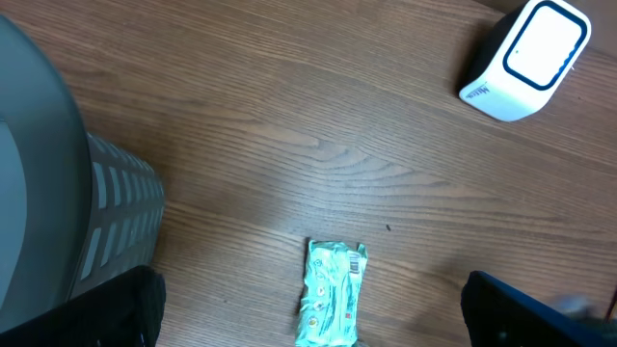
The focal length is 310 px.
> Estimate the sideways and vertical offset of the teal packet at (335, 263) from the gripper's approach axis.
1.2 in right, 7.3 in down
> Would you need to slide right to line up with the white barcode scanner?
yes
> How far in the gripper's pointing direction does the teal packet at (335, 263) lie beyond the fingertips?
roughly 8.5 in
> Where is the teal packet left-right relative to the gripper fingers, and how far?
1.2 in right
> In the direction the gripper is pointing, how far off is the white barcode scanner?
roughly 12.5 in
